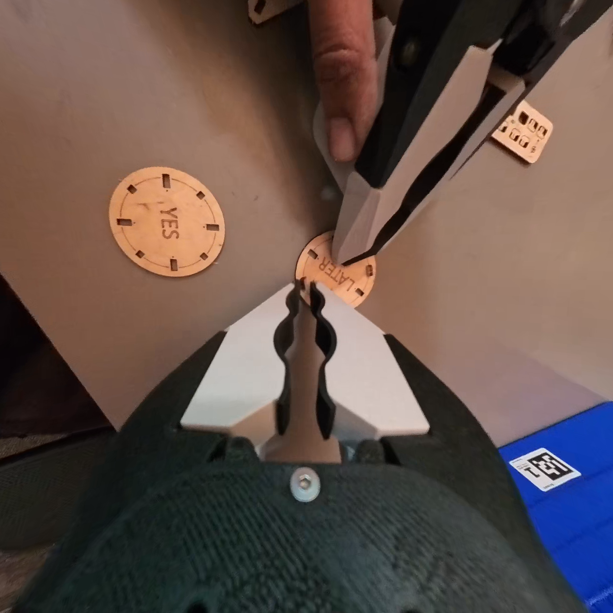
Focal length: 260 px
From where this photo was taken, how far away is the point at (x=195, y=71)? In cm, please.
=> 12 cm
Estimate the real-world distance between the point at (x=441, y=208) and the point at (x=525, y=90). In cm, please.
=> 7 cm
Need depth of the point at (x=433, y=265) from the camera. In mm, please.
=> 178 mm
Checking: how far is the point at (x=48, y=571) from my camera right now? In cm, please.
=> 4 cm
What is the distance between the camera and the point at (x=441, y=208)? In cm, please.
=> 17 cm
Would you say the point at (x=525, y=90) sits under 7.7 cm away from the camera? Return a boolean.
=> False
